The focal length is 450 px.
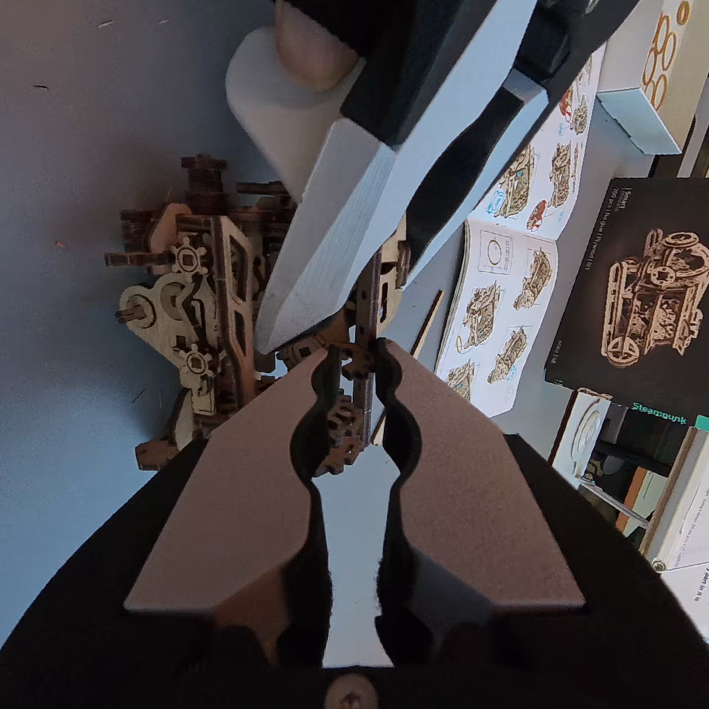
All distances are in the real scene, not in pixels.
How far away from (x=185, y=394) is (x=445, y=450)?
0.093m

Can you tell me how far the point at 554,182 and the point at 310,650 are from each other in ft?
1.160

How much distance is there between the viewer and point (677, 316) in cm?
38.2

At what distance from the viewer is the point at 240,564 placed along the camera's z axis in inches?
2.65

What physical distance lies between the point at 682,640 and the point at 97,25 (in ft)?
0.627

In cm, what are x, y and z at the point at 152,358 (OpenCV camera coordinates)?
(-7.5, 0.2, 17.0)

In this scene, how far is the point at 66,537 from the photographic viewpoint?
0.534 feet

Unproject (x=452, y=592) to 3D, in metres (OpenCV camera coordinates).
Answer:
(0.014, 0.035, 0.064)

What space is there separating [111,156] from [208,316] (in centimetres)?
6.2

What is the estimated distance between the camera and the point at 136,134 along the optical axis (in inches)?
5.89

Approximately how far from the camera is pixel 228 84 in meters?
0.120

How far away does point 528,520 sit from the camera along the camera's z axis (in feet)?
0.244

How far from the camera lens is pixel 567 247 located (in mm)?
414

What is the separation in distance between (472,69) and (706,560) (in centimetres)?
56.9

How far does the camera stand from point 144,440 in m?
0.175

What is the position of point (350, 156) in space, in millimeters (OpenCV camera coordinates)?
(-1, -40, 98)

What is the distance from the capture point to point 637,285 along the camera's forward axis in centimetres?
40.8
